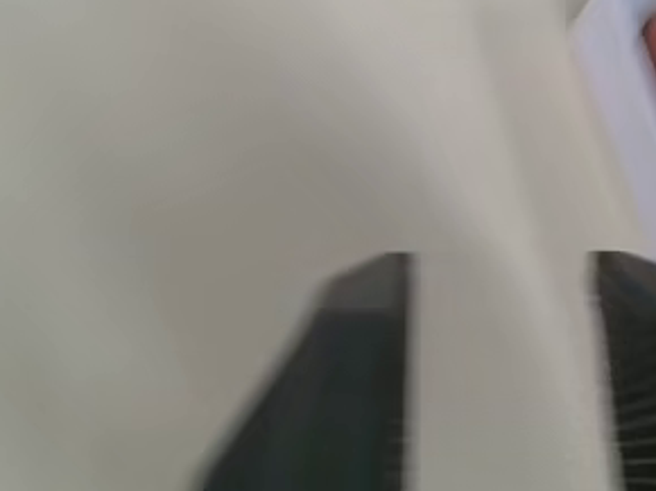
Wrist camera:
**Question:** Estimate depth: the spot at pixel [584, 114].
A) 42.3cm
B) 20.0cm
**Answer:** B

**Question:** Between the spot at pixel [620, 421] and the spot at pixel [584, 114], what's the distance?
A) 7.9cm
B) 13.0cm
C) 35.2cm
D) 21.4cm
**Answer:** B

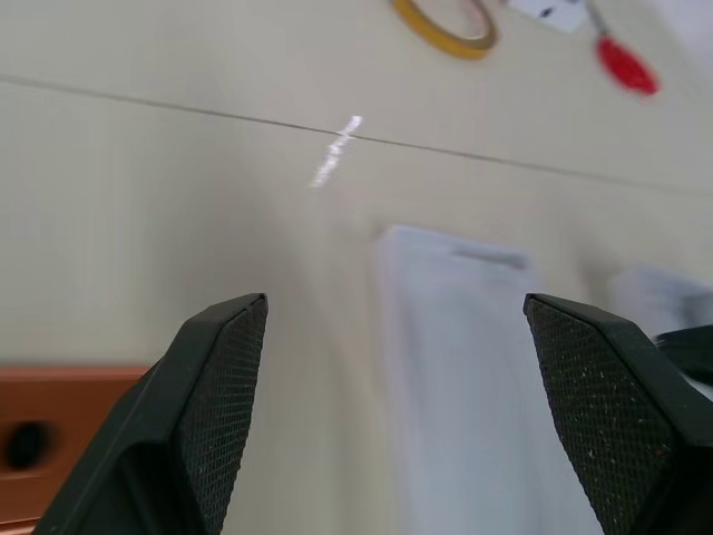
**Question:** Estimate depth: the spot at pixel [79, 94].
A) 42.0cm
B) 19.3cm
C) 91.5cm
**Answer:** B

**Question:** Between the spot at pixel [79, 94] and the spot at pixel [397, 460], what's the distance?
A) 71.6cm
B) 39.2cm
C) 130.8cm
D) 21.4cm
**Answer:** D

